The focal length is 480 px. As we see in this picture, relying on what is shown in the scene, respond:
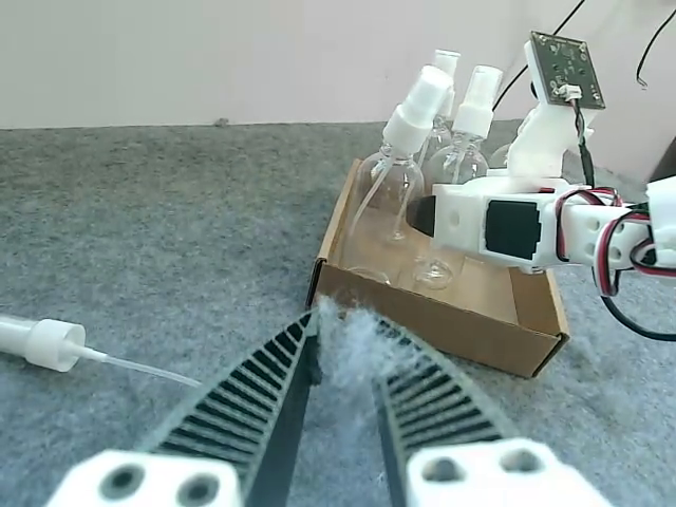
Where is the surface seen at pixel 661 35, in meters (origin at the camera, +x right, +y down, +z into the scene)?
(0.510, -0.341, 0.746)

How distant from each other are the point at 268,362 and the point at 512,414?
0.704ft

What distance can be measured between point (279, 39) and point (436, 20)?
19.3 centimetres

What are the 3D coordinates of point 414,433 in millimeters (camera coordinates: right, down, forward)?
(14, 34, 89)

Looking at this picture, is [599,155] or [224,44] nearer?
[224,44]

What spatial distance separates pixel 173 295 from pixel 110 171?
14.6 cm

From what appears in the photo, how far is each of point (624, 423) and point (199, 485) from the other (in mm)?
297

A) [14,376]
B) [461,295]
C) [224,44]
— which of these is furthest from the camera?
[224,44]

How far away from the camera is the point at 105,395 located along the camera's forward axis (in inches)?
8.89

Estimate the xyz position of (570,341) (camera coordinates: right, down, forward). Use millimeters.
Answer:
(164, 63, 337)

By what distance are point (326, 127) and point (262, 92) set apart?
0.285 feet

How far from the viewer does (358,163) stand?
1.277 ft

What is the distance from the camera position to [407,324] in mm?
290

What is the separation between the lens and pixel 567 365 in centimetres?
31.7

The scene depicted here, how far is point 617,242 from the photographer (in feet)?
0.65

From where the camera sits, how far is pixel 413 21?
526mm

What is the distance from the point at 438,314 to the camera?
28.1cm

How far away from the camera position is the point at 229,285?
0.30 m

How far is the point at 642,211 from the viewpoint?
0.19m

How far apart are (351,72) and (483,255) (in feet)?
1.15

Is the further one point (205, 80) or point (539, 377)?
point (205, 80)

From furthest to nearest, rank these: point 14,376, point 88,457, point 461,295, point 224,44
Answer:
point 224,44
point 461,295
point 14,376
point 88,457

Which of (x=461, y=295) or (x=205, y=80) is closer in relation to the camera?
(x=461, y=295)
